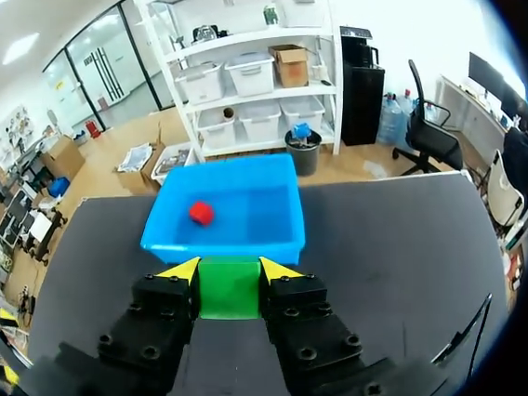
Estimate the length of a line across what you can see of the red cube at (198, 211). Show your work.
Real size ≈ 4.0 cm
Endpoints: (191, 208), (212, 218)
Size in pixels = √((212 - 191)² + (218 - 208)²) = 23 px
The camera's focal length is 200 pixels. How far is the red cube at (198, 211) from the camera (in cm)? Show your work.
Depth = focal length × real size / size in pixels = 200 × 4.0 / 23 = 34.8 cm
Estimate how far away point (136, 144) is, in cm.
232.4
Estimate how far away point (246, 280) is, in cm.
10.2
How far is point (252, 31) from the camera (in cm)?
116.4
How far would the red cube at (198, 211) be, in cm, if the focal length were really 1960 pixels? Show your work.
Depth = focal length × real size / size in pixels = 1960 × 4.0 / 23 = 340.9 cm
